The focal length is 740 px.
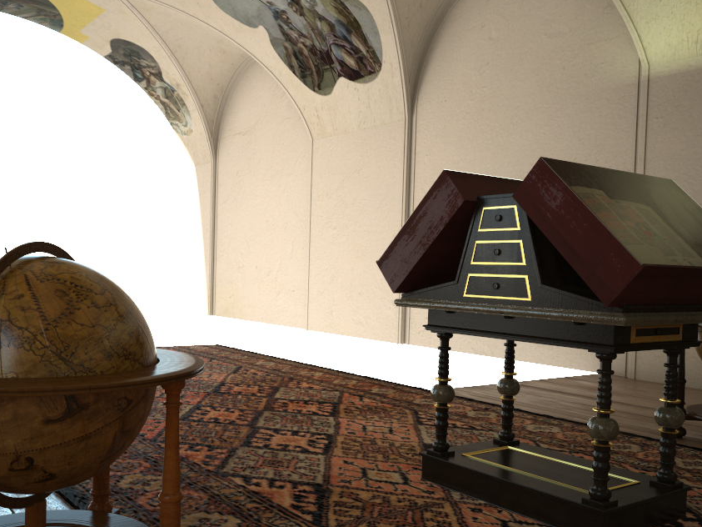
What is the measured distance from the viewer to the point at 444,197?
4375 millimetres

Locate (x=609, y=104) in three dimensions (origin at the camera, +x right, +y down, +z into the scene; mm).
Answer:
(3641, -2227, 10654)

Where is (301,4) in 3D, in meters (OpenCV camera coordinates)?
(-0.94, -4.83, 14.03)

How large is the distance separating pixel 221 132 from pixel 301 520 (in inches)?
675

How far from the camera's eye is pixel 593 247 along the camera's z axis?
3.57 metres

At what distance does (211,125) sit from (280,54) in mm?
4817

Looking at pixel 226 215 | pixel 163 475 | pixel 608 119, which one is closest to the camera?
pixel 163 475

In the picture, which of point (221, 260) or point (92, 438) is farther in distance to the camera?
point (221, 260)

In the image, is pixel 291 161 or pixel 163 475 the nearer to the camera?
pixel 163 475

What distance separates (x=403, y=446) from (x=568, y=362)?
610cm

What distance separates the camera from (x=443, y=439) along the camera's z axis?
15.4 feet

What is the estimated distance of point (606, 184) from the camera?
3973 millimetres

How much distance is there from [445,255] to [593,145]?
7.05 metres

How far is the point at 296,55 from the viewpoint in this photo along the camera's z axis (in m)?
15.3

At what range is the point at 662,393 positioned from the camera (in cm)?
892

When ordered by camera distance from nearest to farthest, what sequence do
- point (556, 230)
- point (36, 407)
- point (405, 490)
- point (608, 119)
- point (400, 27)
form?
point (36, 407)
point (556, 230)
point (405, 490)
point (608, 119)
point (400, 27)

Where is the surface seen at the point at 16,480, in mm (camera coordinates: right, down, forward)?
(-1168, 756, 2504)

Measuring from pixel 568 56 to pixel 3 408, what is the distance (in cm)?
1050

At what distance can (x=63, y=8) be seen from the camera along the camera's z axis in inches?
693

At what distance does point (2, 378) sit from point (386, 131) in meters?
12.5

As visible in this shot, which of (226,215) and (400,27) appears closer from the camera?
(400,27)

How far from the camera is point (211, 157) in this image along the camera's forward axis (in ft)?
65.9

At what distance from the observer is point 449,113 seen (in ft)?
43.2
